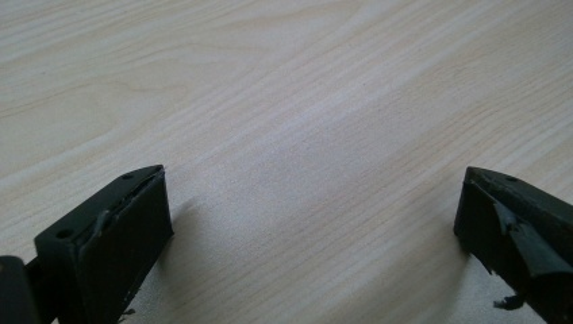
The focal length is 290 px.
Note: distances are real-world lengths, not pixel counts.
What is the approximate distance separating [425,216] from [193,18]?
13.6cm

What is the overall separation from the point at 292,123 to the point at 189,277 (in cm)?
6.6

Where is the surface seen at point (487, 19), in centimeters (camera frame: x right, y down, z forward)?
(10.0, -7.1, 14.5)

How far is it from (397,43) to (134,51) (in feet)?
0.40

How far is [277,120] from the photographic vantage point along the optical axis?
118mm

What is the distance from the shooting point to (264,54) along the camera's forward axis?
0.13 m

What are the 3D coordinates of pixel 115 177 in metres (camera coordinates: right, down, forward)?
(-0.062, 0.006, 0.106)

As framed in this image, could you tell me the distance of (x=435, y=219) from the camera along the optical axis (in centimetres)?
10.2

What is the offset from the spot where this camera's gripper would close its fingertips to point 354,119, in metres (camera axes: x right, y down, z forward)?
(0.018, -0.025, 0.005)

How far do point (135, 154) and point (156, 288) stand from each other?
0.05m

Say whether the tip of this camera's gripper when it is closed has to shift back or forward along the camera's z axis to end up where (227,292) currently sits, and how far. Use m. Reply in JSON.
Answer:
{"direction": "back", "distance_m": 0.022}

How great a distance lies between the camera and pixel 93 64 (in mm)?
130

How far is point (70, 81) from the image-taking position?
0.13 meters

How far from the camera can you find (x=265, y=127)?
11.6 centimetres

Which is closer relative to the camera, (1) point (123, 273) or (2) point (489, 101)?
(1) point (123, 273)

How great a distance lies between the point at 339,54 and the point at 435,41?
0.05m

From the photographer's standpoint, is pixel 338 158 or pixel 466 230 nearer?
pixel 466 230

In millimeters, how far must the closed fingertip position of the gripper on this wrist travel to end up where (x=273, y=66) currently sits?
55

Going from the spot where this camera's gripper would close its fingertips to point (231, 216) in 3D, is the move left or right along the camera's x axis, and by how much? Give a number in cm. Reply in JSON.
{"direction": "left", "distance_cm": 2.9}

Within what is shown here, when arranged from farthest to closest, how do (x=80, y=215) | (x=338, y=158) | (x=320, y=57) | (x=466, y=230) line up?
(x=320, y=57) > (x=338, y=158) > (x=466, y=230) > (x=80, y=215)

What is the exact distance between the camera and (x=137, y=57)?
0.13 metres

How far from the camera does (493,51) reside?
0.444ft

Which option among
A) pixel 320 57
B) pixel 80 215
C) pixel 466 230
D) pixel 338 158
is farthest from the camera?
pixel 320 57

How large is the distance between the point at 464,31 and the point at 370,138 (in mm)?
80

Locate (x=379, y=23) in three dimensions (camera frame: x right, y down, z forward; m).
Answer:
(0.045, -0.068, 0.142)

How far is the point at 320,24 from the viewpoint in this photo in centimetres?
14.1

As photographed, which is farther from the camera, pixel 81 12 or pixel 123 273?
pixel 81 12
